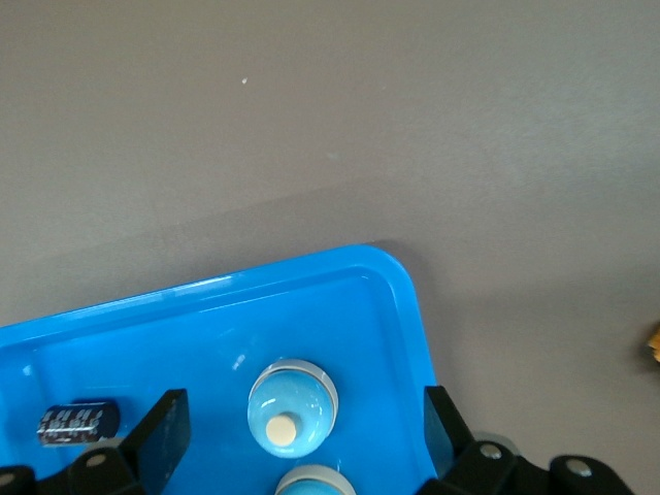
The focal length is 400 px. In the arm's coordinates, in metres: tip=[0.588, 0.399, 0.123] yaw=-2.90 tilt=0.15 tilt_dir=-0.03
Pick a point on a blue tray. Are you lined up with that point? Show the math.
Blue tray: at (337, 309)
Spot straight below the gripper: (341, 319)
Offset right in the image: about -0.002 m
Offset up in the image: about 0.007 m
Image right, in the arm's axes = (cos(yaw), sin(yaw)) = (cos(-2.90), sin(-2.90)) = (-0.971, -0.239)
Image up, in the arm's axes = (-sin(yaw), cos(yaw)) = (0.239, -0.971)
Move = offset right * image right + offset up * image up = -0.002 * (-0.971, -0.239) + 0.007 * (0.239, -0.971) = (0.004, -0.006) m
Goal = tip + move = (0.588, 0.399) + (0.004, -0.006) = (0.592, 0.393) m
Distance to move = sqrt(0.004^2 + (-0.006)^2) = 0.007 m
Lined up (within 0.02 m)? 0.007 < 0.02, so yes
